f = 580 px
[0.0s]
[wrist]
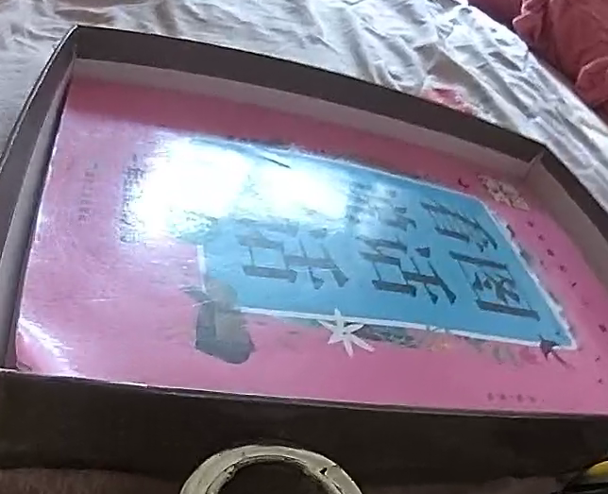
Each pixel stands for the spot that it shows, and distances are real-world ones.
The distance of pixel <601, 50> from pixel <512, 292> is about 77 cm.
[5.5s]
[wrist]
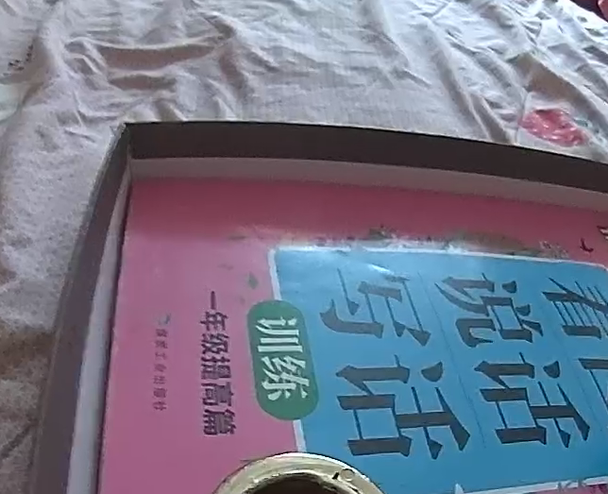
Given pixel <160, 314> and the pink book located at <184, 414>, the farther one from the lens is pixel <160, 314>.
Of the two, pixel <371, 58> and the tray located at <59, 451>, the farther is pixel <371, 58>.
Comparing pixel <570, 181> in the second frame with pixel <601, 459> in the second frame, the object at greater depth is pixel <570, 181> in the second frame.
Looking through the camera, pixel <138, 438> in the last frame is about 16 cm away.
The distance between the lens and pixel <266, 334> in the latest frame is 20 cm.
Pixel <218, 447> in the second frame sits 16 cm from the camera.
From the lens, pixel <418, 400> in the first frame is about 18 cm away.
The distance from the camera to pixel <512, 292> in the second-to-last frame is 26 cm.
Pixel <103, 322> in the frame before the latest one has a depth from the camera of 16 cm.
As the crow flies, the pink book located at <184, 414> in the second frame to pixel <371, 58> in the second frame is 33 cm.
